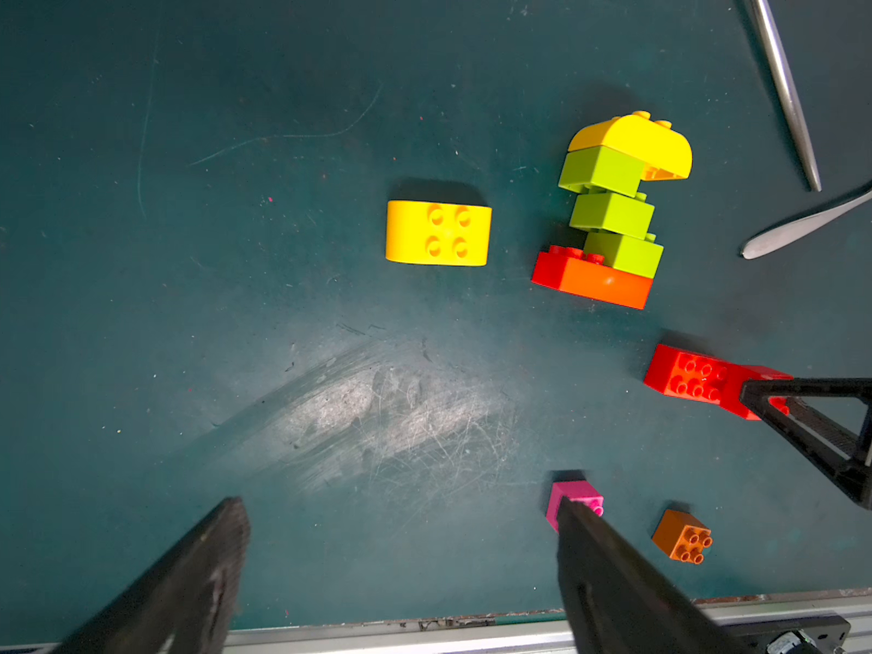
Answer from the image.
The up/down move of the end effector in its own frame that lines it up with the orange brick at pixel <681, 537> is 21.1 centimetres down.
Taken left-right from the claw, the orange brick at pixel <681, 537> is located 23.6 centimetres right.
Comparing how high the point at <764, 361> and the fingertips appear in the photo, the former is higher.
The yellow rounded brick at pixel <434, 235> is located 14.4 centimetres from the end effector's fingertips.
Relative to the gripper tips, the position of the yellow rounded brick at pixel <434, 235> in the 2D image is higher.
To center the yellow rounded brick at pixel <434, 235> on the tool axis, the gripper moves 1.7 centimetres right and 3.3 centimetres up.
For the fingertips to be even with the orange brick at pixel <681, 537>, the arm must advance 13.6 centimetres.
